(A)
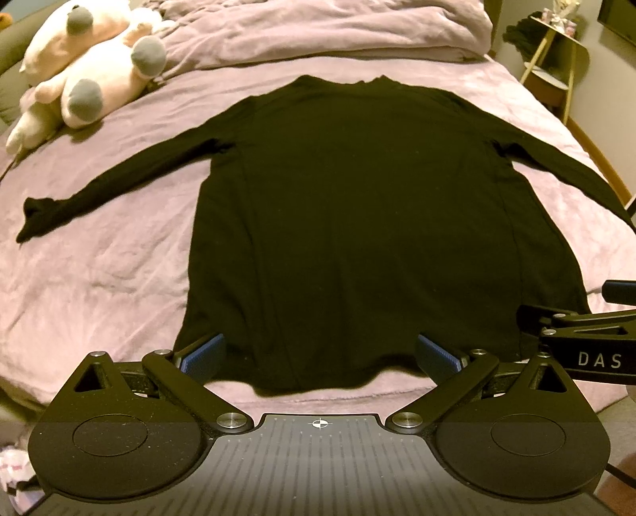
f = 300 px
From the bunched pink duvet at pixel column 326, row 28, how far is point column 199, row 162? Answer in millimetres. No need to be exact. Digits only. 544
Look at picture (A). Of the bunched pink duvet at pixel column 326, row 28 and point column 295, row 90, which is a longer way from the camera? bunched pink duvet at pixel column 326, row 28
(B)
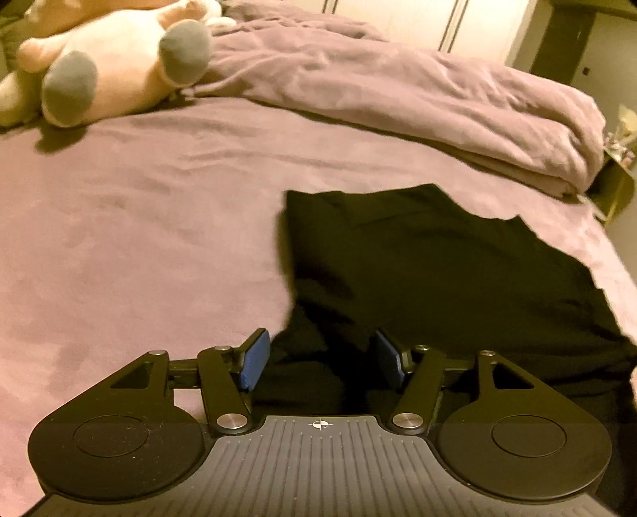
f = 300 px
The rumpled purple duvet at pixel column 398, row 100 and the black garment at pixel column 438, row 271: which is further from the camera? rumpled purple duvet
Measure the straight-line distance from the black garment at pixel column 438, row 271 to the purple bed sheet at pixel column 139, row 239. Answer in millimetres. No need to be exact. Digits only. 255
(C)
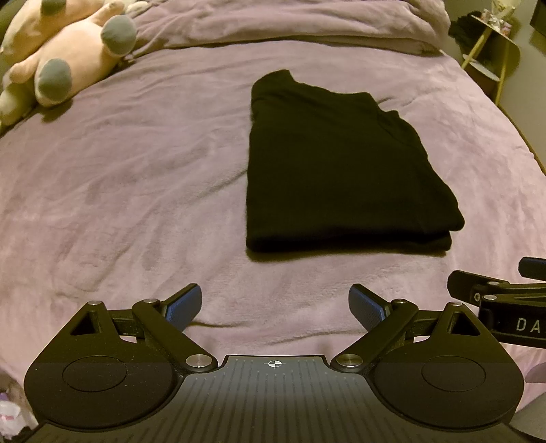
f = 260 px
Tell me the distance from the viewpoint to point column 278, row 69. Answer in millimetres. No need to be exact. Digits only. 427
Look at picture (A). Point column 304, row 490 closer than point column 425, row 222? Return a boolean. True
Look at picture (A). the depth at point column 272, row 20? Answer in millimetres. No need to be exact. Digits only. 597
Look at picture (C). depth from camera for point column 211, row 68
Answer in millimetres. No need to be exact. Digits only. 421
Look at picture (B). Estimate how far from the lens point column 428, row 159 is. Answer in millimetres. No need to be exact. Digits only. 430
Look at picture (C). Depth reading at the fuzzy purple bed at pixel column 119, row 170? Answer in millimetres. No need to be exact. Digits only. 293
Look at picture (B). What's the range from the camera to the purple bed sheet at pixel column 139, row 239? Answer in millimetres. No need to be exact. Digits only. 215
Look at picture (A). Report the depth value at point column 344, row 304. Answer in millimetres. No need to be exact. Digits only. 265
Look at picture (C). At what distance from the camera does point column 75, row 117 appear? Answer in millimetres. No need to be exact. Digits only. 376
